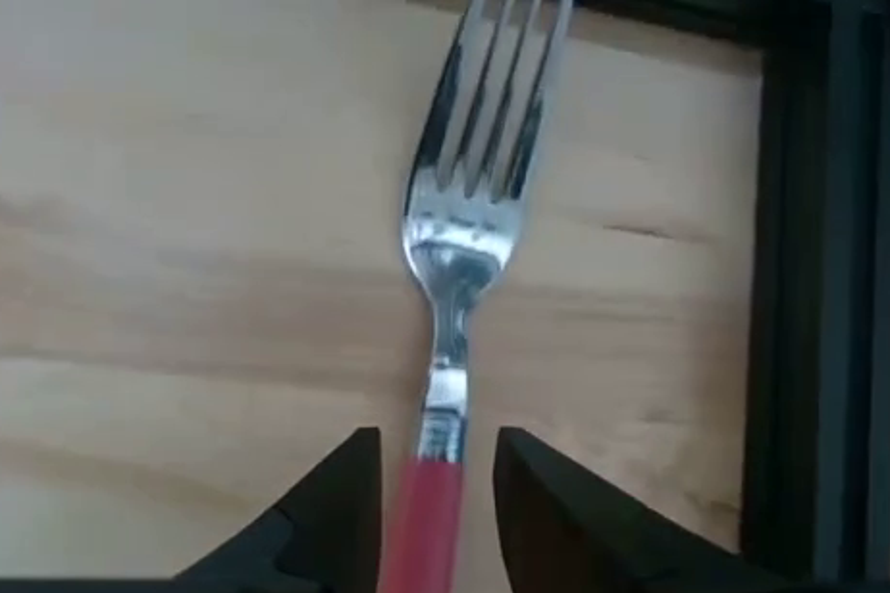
Q1. How far in front of the tool tip does the black frame rail @ (806, 289) sit along the gripper's pointing direction, ignoring sideways offset, in centimetres? Leave out the unit.
A1. 3.8

Q2. With depth held fixed, what translation aligns the gripper with the black frame rail @ (806, 289), in centimetres? Leave out the unit. Positive means right and up.
A2. 8.5, 2.0

Q3. Describe the move, relative to the hand, that would put the fingertips at the red handle @ (422, 559). Report lengths in centimetres. Leave out the unit. Positive means right and up and forward.
A3. -0.1, -2.7, 0.7

